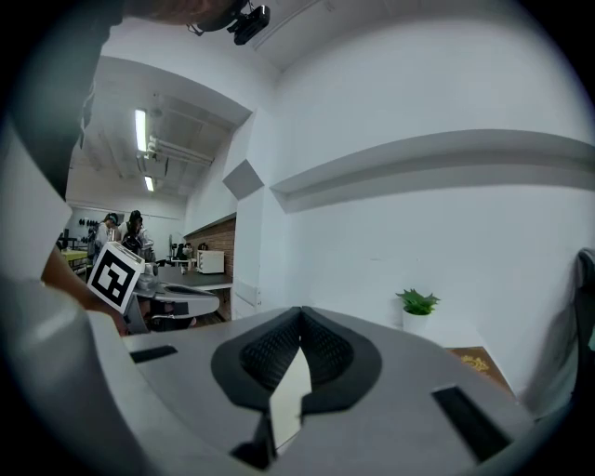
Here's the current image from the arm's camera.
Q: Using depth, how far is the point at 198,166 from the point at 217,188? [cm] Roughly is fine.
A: 197 centimetres
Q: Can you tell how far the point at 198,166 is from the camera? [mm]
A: 2847 millimetres
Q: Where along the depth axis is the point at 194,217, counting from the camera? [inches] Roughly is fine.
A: 109 inches
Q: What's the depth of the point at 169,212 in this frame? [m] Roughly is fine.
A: 3.81 metres
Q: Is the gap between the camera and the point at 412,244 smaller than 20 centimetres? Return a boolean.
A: false
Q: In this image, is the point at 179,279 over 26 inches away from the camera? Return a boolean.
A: true
